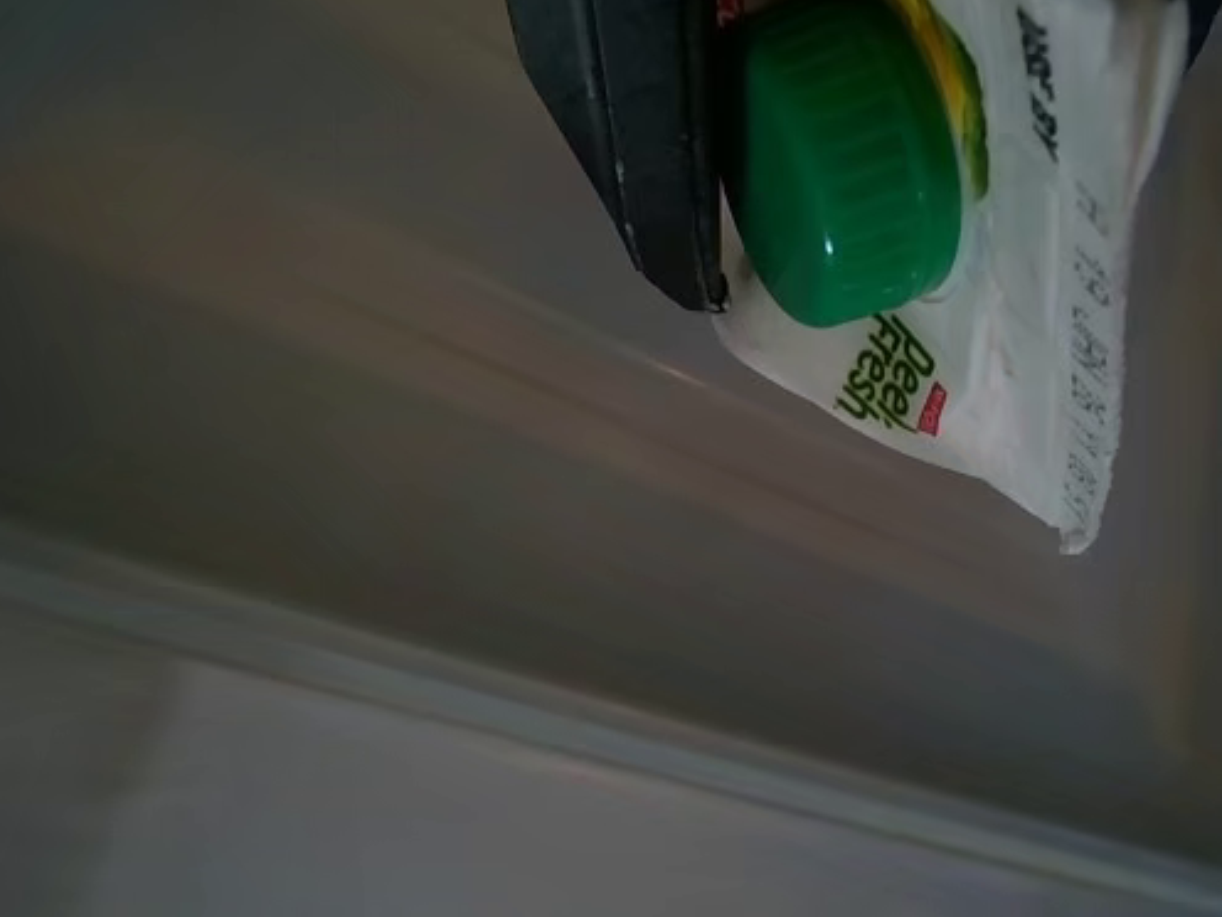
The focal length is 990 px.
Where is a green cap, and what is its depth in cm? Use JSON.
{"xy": [838, 161], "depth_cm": 7.3}
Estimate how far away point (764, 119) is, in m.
0.075
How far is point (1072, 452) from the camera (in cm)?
8.4
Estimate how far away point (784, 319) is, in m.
0.101
